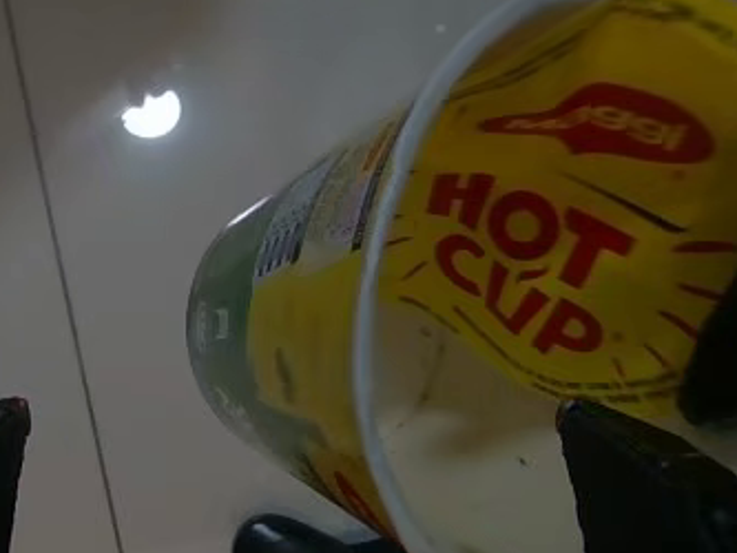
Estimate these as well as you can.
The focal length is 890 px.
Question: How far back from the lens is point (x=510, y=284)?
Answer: approx. 18.5 cm

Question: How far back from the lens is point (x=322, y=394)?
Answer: approx. 12.9 cm

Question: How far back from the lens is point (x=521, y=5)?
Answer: approx. 12.5 cm

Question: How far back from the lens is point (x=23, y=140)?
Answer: approx. 71.4 cm

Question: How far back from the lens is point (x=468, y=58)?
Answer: approx. 12.2 cm

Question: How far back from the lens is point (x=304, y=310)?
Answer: approx. 13.3 cm

